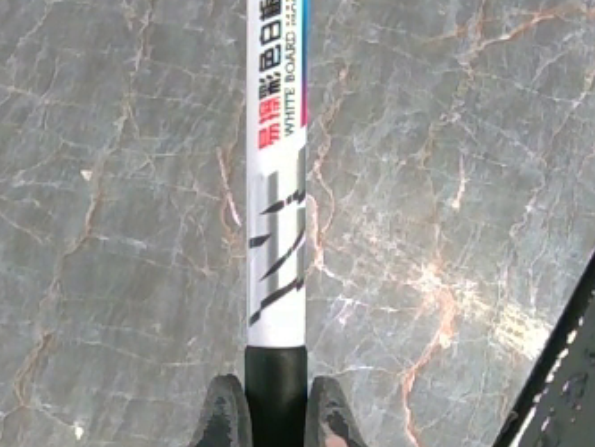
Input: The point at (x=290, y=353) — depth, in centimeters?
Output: 12.5 cm
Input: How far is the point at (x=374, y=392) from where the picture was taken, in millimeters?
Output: 332 mm
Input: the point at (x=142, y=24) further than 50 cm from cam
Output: nope
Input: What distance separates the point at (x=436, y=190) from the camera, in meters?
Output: 0.350 m
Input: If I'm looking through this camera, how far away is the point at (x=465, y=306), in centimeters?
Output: 34.5 cm
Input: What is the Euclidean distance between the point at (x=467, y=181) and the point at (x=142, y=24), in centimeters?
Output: 15.8 cm
